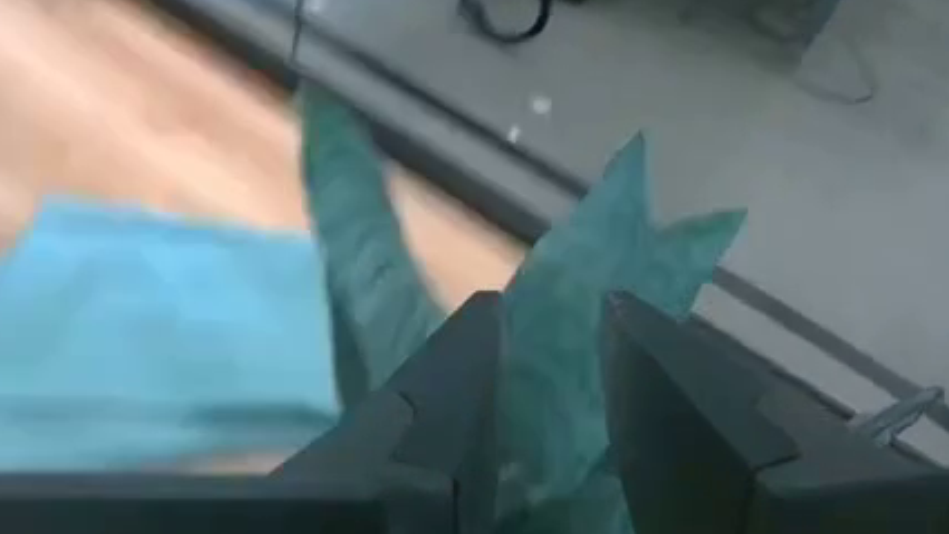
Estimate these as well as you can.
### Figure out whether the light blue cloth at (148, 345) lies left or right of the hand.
Left

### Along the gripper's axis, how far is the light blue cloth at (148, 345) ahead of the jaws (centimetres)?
22.3 cm

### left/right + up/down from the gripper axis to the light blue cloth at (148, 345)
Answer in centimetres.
Left 18.8 cm, down 15.0 cm

